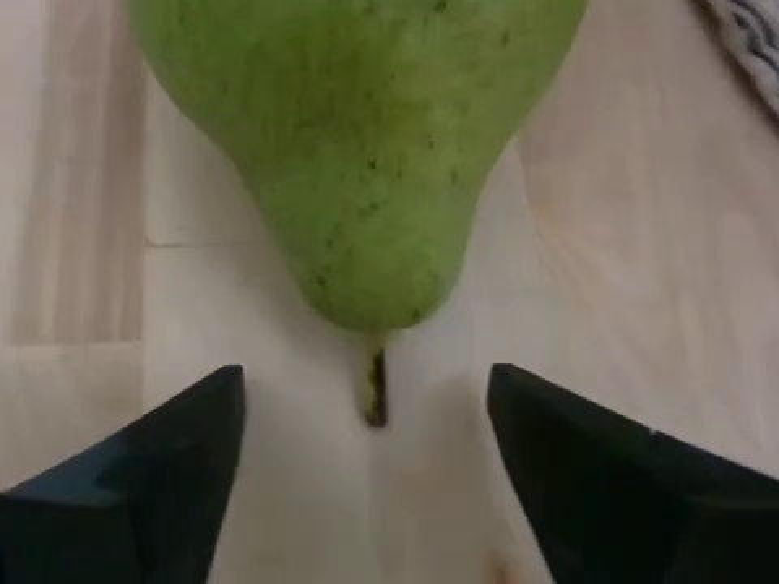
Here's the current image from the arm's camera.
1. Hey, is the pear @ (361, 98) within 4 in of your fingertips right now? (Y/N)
Y
